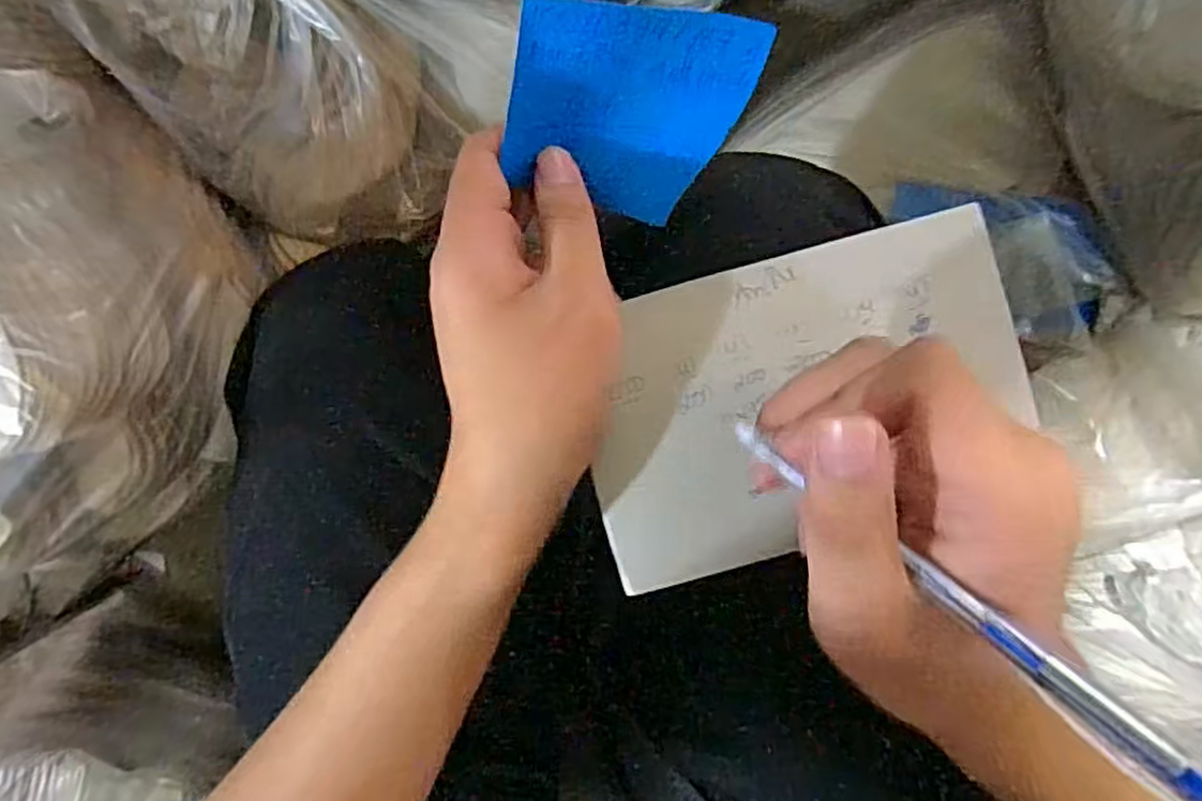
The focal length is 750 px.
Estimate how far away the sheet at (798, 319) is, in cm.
26.2
